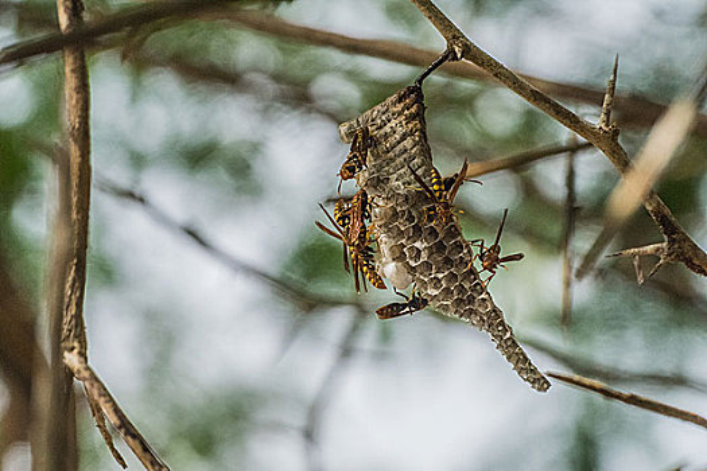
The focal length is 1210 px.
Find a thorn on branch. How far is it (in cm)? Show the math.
Location: (644, 252)
Edge pixels: (606, 256), (674, 256)
Span in the image = 674 − 606 = 68 px
Real span ≈ 1.9 cm
Distance = focal length × real span / span in the image = 1210 × 1.9 / 68 = 33.8 cm
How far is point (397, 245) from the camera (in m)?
0.334
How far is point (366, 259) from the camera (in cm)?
36.6
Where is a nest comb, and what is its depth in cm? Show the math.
Location: (420, 236)
Edge pixels: (366, 112), (536, 389)
Span in the image = √((536 − 366)² + (389 − 112)²) = 325 px
Real span ≈ 8.9 cm
Distance = focal length × real span / span in the image = 1210 × 8.9 / 325 = 33.1 cm
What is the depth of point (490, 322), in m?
0.334
